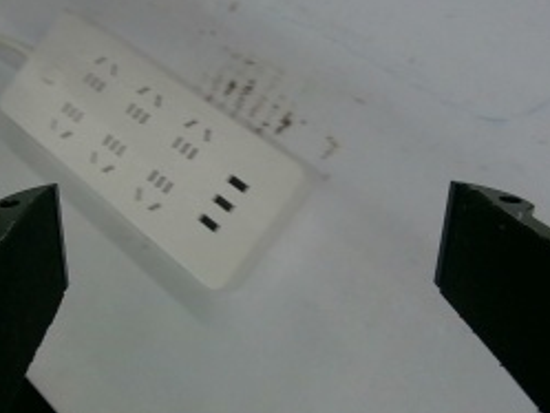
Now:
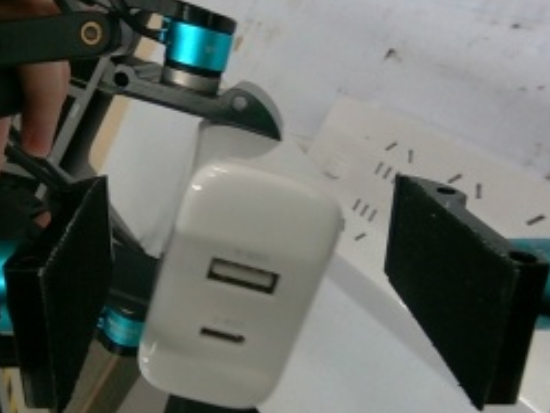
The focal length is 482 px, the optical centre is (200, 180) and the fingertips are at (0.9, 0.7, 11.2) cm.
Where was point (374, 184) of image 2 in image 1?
[82, 90]
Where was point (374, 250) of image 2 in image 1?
[82, 147]
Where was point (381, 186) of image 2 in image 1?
[88, 92]
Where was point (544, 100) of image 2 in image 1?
[213, 42]
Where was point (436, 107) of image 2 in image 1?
[142, 37]
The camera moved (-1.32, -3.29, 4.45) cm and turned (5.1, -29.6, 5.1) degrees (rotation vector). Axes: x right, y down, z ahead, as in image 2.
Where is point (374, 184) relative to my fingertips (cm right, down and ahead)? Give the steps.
Same point in image 1: (82, 90)
Lens distortion: small
With the camera's turn undone = (82, 90) rotated by (-5.1, 29.6, -5.1) degrees = (331, 134)
Disparity in y = 134 − 184 = -50 px
Pixels from centre = 134 − 180 = -46 px
Depth = (focal length × move down − pixels from centre × move ahead) / disparity = (482 × (-3.29) − (-46) × 4.45) / (-50) = (-1585.78 − (-204.7)) / (-50) = -1381.08 / (-50) = 27.6 cm
Right of the camera = (x − centre x) × depth / focal length = (374 − 200) × 27.6 / 482 = 10.0 cm
Down from the camera = (y − centre y) × depth / focal length = (184 − 180) × 27.6 / 482 = 0.2 cm
Offset = (right, down, depth) − fingertips = (10.0, 0.2, 27.6) − (0.9, 0.7, 11.2) = (9.1, -0.5, 16.4) cm
Between the fingers? no
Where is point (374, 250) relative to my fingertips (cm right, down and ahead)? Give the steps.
Same point in image 1: (82, 147)
Lens distortion: small
With the camera's turn undone = (82, 147) rotated by (-5.1, 29.6, -5.1) degrees = (336, 190)
Disparity in y = 190 − 250 = -60 px
Pixels from centre = 190 − 180 = 10 px
Depth = (focal length × move down − pixels from centre × move ahead) / disparity = (482 × (-3.29) − 10 × 4.45) / (-60) = (-1585.78 − 44.5) / (-60) = -1630.28 / (-60) = 27.2 cm
Right of the camera = (x − centre x) × depth / focal length = (374 − 200) × 27.2 / 482 = 9.8 cm
Down from the camera = (y − centre y) × depth / focal length = (250 − 180) × 27.2 / 482 = 4.0 cm
Offset = (right, down, depth) − fingertips = (9.8, 4.0, 27.2) − (0.9, 0.7, 11.2) = (8.9, 3.3, 16.0) cm
Between the fingers? no
